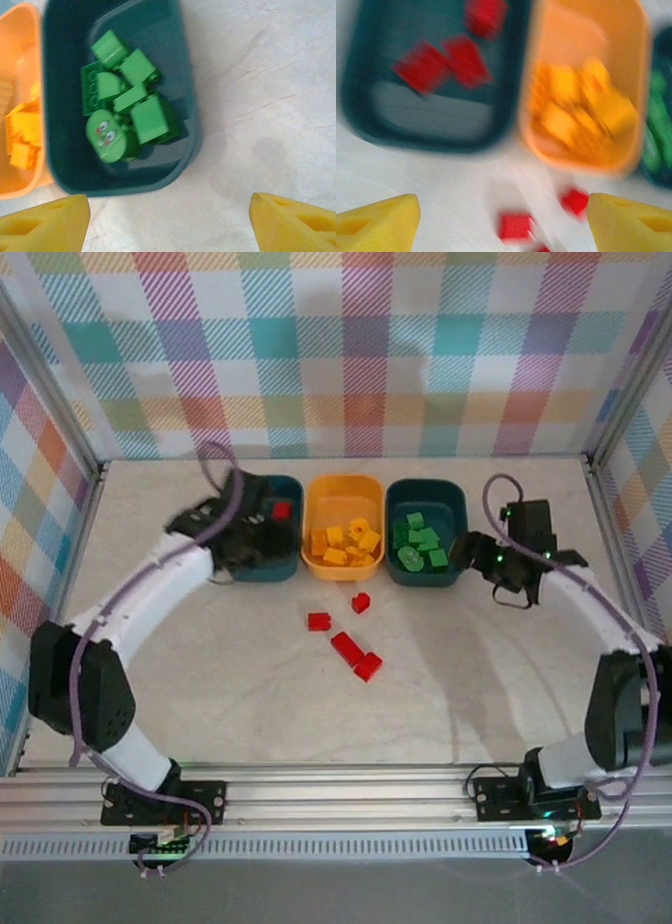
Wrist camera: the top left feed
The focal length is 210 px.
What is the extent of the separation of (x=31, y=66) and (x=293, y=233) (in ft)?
1.348

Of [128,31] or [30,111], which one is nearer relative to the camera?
[128,31]

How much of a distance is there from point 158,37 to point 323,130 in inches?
7.58

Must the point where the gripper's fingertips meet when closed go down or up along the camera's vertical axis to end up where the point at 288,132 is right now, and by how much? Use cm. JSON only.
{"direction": "up", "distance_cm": 3.0}

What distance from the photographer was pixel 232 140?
19.9 centimetres

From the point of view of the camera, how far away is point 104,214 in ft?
0.835

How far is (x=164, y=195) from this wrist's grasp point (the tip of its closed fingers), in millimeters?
136

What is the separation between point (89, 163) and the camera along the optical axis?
0.248 metres

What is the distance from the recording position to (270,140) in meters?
0.185

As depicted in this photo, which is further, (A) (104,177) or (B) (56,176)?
(A) (104,177)

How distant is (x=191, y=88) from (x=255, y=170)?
100 millimetres

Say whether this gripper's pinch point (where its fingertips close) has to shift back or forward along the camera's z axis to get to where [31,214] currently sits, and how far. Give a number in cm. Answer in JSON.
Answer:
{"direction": "back", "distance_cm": 2.2}

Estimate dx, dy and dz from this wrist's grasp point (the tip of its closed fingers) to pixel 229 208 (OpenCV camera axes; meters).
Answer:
(0.059, 0.042, 0.101)

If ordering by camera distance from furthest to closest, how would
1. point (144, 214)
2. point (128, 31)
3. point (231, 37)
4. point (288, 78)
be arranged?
1. point (128, 31)
2. point (144, 214)
3. point (231, 37)
4. point (288, 78)

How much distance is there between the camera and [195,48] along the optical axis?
8.88 inches

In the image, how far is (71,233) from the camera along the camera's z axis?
7.8 cm

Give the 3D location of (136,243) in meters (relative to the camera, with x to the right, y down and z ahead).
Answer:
(-0.033, 0.131, 0.232)

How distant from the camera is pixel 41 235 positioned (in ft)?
0.198

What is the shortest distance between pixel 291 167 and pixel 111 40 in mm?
225

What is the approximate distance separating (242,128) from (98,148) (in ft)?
0.499

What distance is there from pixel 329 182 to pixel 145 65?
0.202 meters

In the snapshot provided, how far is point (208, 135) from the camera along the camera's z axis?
0.209 m

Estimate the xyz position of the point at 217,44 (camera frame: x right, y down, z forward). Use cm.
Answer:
(5.5, -8.6, 21.5)

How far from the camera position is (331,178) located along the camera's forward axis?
16.3cm

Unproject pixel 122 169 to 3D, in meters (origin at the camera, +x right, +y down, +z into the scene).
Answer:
(-0.051, 0.051, 0.246)

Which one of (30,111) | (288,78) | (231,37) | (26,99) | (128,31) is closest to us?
(288,78)

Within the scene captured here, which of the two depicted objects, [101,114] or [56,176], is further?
[101,114]
